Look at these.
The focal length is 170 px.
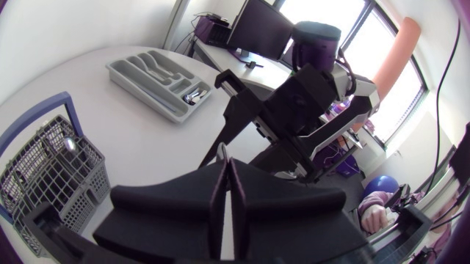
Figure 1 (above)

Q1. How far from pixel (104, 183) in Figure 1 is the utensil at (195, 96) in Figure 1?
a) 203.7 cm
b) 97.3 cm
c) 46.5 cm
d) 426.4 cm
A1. c)

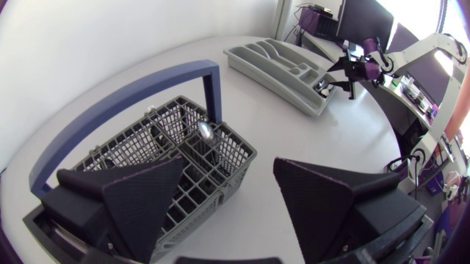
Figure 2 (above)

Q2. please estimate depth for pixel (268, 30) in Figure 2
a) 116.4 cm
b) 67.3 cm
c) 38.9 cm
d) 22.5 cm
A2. a)

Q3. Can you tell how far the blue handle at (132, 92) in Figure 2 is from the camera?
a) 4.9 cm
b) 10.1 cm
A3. b)

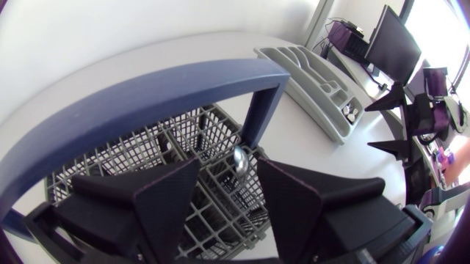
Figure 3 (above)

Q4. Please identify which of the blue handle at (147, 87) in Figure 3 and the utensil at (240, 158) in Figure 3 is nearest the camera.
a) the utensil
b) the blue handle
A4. b)

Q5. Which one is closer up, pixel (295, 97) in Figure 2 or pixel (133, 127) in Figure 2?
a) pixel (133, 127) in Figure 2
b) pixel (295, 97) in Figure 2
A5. a)

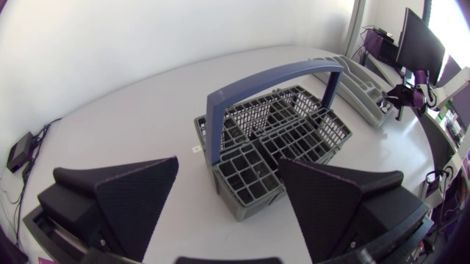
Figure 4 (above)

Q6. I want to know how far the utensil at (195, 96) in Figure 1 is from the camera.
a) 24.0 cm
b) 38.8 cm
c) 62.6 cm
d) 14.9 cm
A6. c)

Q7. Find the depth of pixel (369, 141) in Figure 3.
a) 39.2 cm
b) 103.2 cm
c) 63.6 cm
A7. a)

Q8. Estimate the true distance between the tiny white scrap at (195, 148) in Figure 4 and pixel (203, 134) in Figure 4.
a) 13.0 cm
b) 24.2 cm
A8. a)

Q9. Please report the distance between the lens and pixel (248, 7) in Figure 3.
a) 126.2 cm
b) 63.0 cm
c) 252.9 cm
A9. b)

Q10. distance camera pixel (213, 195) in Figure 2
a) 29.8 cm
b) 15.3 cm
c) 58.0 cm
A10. b)

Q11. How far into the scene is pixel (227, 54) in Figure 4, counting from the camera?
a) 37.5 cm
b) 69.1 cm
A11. b)

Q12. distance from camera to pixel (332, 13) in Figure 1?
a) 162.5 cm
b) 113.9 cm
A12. a)

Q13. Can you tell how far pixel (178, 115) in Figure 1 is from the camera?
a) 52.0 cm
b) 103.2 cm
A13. a)

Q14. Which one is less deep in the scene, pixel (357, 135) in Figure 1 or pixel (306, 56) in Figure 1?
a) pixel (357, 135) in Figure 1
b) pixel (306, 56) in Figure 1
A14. b)

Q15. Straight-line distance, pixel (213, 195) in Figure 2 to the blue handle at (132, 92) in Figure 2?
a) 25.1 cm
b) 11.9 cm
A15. b)

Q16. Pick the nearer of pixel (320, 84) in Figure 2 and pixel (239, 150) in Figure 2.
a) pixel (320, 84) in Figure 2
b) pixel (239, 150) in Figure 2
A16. b)

